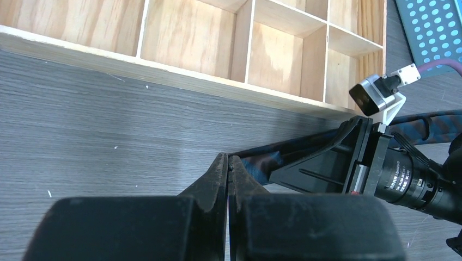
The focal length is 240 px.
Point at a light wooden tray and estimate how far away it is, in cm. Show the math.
Location: (279, 54)
Edge pixels: (48, 59), (384, 59)
Size in pixels = 384 - 48 = 336 px
Physical size ~ 41.9 cm
Distance = focal length * physical size / size in pixels = 240 * 41.9 / 336 = 29.9 cm
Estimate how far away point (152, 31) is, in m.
0.261
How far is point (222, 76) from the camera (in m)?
0.290
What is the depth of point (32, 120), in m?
0.216
